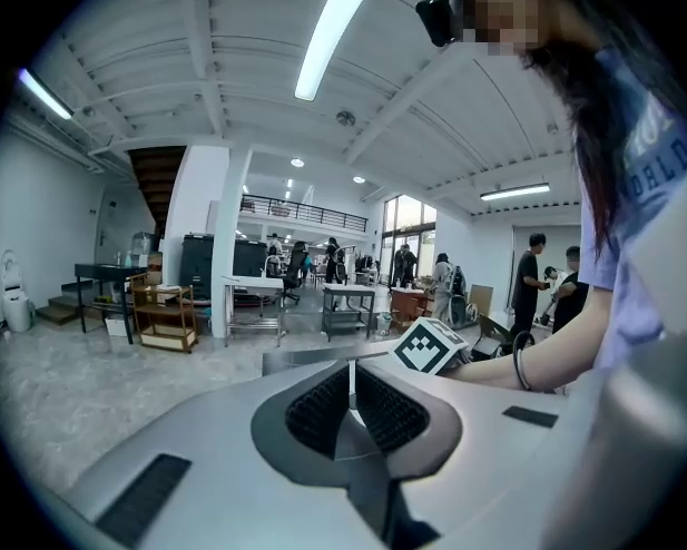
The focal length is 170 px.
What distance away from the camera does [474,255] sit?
3811 mm

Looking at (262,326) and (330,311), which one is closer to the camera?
(262,326)

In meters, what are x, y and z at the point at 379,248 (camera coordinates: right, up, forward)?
(1.183, 0.874, 5.479)

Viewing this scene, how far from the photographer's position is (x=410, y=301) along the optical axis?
2737 mm

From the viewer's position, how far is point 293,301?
318.7 cm

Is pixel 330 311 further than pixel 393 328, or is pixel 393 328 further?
pixel 393 328

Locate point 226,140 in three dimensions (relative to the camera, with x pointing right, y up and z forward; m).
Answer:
(-1.646, 1.868, 1.714)

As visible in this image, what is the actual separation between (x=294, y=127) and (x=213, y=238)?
1.954m

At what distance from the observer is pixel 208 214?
115.86 inches

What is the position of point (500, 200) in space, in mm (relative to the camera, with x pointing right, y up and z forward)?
(3371, 1614, 2632)

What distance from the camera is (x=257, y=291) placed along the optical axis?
1945 mm

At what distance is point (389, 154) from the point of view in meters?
2.279

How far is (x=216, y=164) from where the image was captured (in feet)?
8.461

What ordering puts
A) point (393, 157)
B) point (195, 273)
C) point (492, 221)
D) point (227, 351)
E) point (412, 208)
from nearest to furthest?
point (227, 351) → point (195, 273) → point (393, 157) → point (492, 221) → point (412, 208)

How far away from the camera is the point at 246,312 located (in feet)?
7.618

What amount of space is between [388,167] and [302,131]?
1.560 meters

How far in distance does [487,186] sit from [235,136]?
416.4 cm

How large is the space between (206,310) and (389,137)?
3444 mm

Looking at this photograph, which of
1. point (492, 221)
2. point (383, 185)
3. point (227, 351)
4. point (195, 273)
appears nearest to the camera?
point (227, 351)

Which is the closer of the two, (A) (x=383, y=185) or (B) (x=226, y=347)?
(B) (x=226, y=347)

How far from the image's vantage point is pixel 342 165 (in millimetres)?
2368

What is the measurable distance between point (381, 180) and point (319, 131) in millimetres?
1296

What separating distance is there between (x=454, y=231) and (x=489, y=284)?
1859mm
